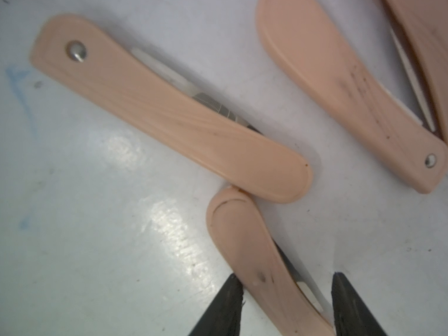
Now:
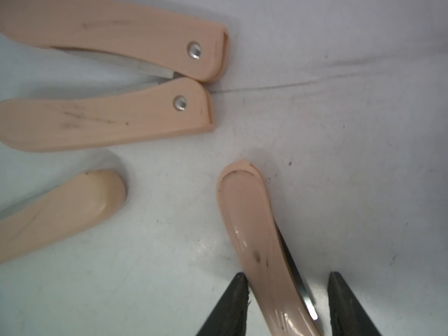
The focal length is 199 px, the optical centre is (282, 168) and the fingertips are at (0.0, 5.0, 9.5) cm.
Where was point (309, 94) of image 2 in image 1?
out of view
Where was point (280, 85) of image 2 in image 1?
out of view
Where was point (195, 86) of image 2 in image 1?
out of view
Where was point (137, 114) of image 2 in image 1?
[400, 139]
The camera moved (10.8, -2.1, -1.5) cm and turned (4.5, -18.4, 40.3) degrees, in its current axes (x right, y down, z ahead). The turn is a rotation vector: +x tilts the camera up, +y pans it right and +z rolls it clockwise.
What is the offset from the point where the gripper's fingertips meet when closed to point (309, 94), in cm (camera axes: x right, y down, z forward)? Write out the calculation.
In image 1: out of view, so can't triangulate
Estimated depth ≈ 8.1 cm
Right of the camera ≈ 1.1 cm
Down from the camera ≈ -2.8 cm
From the fingertips = (right, down, depth) − fingertips = (1.1, -2.8, 8.1) − (0.0, 5.0, 9.5) = (1.1, -7.8, -1.4) cm
If I closed now, would that point be between the fingertips? no
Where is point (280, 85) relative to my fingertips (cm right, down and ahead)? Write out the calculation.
In image 1: out of view, so can't triangulate
Estimated depth ≈ 8.1 cm
Right of the camera ≈ -0.1 cm
Down from the camera ≈ -3.2 cm
From the fingertips = (right, down, depth) − fingertips = (-0.1, -3.2, 8.1) − (0.0, 5.0, 9.5) = (-0.1, -8.2, -1.4) cm
If I closed now, would that point be between the fingertips? no
